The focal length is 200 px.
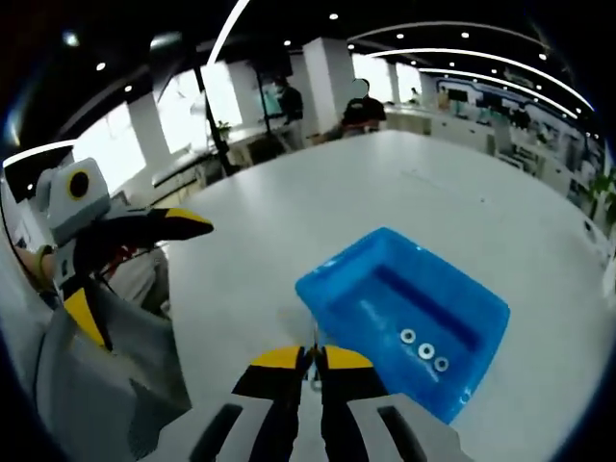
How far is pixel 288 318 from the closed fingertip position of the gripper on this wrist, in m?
0.093

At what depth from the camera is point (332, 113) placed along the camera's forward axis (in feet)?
10.502

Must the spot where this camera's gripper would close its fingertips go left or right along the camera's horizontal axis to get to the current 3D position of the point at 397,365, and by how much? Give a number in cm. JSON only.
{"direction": "right", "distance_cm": 7.3}

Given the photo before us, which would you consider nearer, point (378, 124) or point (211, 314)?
point (211, 314)

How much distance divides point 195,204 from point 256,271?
16.22 inches

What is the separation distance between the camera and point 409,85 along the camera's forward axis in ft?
13.119

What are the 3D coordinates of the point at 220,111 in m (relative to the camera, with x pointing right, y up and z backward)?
(-1.721, 2.627, -3.018)

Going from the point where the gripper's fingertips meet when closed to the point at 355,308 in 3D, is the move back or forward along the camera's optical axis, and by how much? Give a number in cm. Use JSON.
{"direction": "forward", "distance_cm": 7.9}

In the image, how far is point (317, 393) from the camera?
0.145 m

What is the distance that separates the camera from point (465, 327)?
0.494 ft

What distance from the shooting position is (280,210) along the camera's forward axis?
1.311ft

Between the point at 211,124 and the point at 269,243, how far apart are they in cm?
73.2

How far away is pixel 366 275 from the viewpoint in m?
0.230

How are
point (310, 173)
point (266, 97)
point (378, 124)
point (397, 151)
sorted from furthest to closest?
point (378, 124) > point (266, 97) > point (397, 151) > point (310, 173)

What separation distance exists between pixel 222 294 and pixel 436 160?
26.94 inches

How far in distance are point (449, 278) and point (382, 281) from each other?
81 mm

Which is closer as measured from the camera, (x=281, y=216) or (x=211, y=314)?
(x=211, y=314)

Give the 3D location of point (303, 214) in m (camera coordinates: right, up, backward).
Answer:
(-0.012, 0.061, -0.372)

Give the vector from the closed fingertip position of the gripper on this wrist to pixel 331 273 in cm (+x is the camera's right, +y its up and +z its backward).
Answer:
(1.7, 3.6, -6.9)

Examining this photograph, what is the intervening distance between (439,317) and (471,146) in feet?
8.413

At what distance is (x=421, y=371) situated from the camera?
137 mm

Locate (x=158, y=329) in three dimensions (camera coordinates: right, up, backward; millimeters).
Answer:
(-201, -109, -198)

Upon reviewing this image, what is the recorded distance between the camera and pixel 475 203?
31.6cm

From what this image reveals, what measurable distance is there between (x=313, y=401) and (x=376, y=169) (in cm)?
51.9

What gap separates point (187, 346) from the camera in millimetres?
193

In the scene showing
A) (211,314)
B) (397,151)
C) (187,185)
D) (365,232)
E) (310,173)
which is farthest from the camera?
(187,185)

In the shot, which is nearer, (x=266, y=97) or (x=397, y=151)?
(x=397, y=151)
